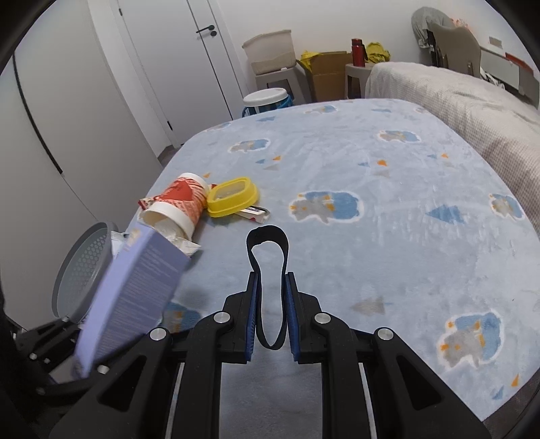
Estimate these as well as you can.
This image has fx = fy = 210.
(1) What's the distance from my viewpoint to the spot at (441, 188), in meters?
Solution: ~0.21 meters.
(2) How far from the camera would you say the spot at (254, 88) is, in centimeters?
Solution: ~149 centimeters.
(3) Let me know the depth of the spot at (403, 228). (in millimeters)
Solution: ~190 millimeters.
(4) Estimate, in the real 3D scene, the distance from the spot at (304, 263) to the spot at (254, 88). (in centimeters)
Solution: ~178 centimeters.
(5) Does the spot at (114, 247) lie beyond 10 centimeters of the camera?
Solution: Yes.
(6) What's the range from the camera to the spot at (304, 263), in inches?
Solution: ~8 inches.
